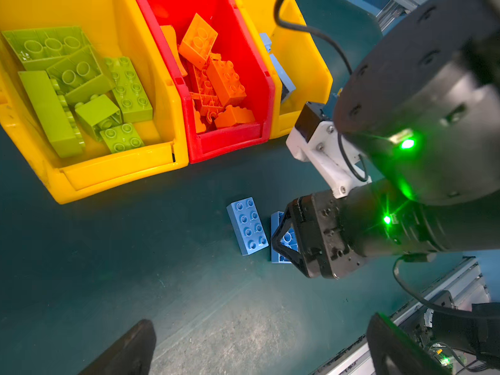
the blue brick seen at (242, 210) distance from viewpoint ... 26 centimeters.
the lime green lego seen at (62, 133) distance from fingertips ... 22 centimeters.
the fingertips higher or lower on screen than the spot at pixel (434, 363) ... Higher.
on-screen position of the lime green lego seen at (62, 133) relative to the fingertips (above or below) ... Above.
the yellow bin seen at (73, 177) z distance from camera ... 17 centimeters.
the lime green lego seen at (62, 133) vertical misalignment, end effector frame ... Up: 6 centimeters.
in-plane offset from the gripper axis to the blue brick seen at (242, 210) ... Left: 2 centimeters; down: 4 centimeters.
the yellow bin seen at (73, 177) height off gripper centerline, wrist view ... Up: 3 centimeters.
